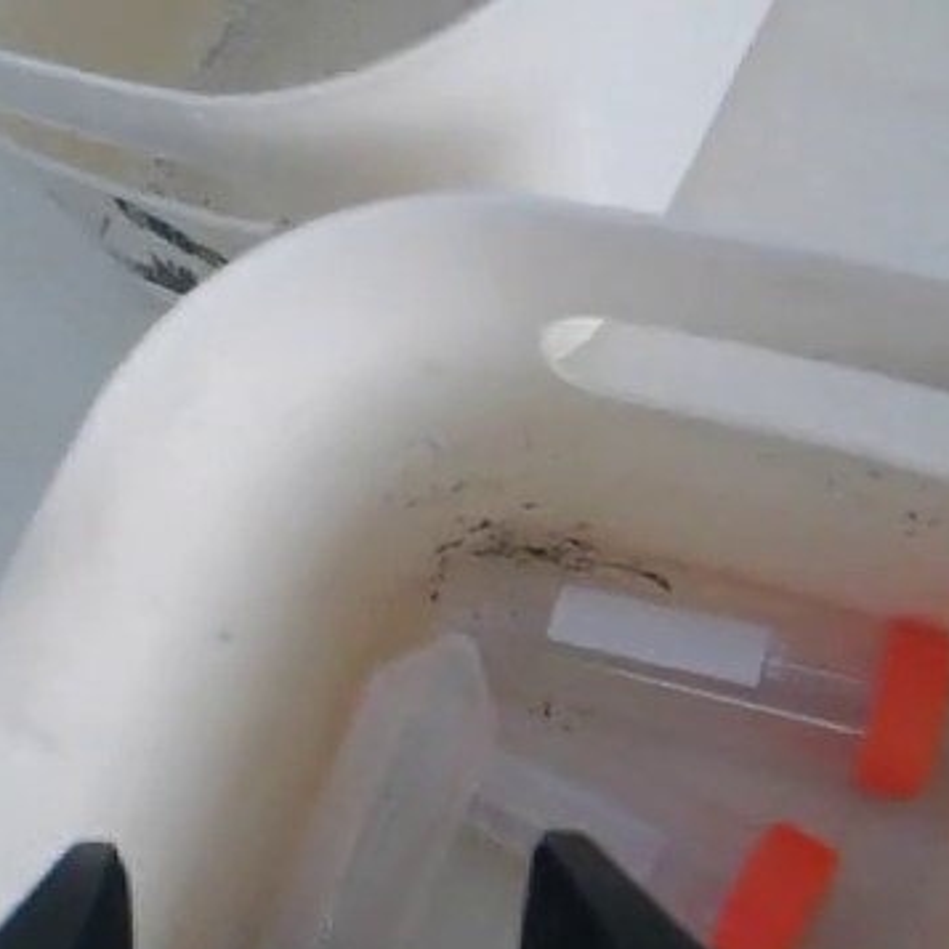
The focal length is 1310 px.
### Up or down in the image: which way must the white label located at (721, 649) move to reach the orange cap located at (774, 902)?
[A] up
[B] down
B

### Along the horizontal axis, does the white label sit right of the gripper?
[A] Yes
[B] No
A

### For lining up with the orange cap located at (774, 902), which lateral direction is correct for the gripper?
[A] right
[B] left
A

